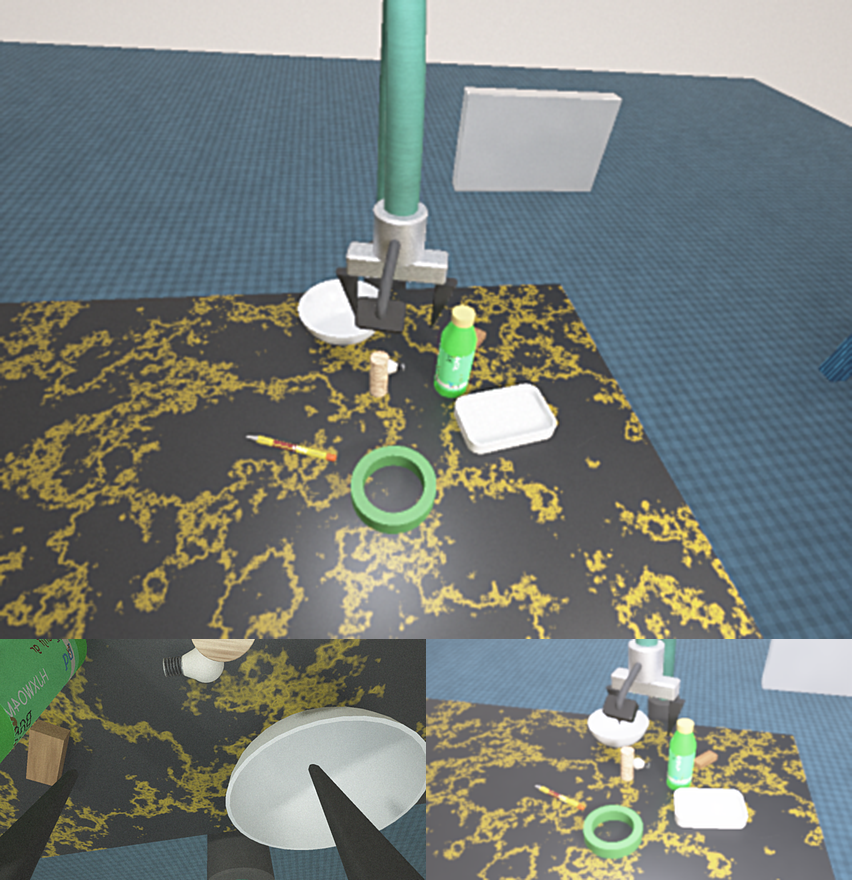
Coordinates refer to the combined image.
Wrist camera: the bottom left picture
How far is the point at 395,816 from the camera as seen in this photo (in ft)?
0.707

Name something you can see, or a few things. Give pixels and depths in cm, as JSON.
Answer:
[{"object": "bowl", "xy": [346, 755], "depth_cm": 23.4}, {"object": "bulb", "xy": [193, 666], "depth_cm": 16.6}, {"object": "block", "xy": [47, 751], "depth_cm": 21.8}]

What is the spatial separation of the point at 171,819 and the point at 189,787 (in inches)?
2.18

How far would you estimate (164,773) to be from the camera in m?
0.254

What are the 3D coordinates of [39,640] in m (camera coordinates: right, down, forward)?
(-0.082, -0.057, 0.132)

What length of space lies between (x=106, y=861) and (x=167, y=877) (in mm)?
437

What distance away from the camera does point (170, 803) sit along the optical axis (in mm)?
282

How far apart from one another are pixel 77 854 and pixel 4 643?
1956 mm

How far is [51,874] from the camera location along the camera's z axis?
1.955 m

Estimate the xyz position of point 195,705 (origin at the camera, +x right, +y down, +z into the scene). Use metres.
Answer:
(-0.012, -0.040, 0.206)

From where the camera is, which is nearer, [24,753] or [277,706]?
[277,706]

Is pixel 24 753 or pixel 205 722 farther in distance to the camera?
pixel 24 753

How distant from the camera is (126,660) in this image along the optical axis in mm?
183

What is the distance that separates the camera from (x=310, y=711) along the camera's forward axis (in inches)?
6.68

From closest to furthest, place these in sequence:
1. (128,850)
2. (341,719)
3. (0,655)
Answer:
(0,655), (341,719), (128,850)

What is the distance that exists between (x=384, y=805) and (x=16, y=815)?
1.159ft

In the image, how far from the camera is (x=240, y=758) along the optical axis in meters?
0.185

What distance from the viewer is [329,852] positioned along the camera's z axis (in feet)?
5.867
